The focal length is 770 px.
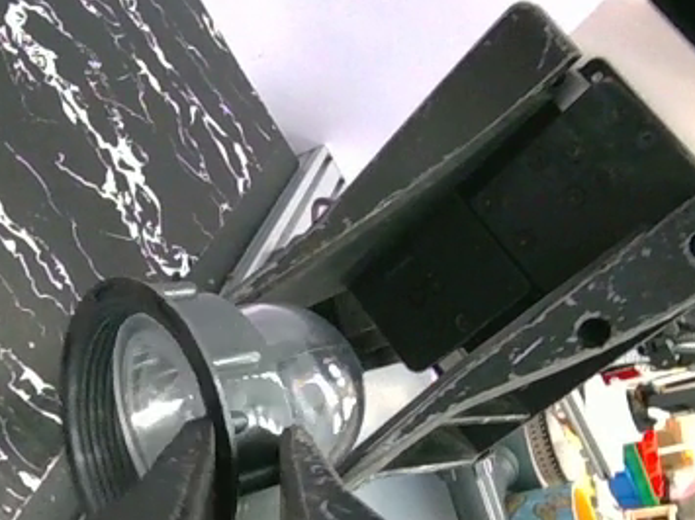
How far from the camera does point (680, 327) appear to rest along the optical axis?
4.553 ft

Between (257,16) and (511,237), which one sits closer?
(511,237)

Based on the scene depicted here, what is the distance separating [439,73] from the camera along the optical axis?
2.619 feet

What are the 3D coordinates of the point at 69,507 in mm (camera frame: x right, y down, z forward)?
(-153, 136, 394)

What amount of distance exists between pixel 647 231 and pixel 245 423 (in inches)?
4.52

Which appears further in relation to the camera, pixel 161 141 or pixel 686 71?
pixel 161 141

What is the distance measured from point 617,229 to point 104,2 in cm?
49.4

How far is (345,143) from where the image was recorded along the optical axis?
2.823 feet

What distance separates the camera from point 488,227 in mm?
233

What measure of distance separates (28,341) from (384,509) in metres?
0.40

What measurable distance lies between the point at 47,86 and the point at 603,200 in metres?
0.40

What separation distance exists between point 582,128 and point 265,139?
56.2 cm

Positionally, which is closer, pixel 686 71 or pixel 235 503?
pixel 235 503

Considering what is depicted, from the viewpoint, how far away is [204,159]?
641mm

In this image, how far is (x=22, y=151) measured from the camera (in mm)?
457

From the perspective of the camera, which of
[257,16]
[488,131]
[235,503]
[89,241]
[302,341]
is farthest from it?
[257,16]

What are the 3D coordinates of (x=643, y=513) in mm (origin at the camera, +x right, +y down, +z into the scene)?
(1468, 1270, 3882)

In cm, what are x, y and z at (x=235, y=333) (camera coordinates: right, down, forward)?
(-2.2, 1.5, 14.9)

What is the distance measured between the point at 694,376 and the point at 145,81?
1268 mm

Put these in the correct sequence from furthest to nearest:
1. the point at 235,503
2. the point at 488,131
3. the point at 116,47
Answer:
the point at 116,47
the point at 488,131
the point at 235,503

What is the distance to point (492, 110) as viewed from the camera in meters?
0.21

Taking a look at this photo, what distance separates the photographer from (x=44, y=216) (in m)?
0.45

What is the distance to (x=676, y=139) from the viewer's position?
0.21m
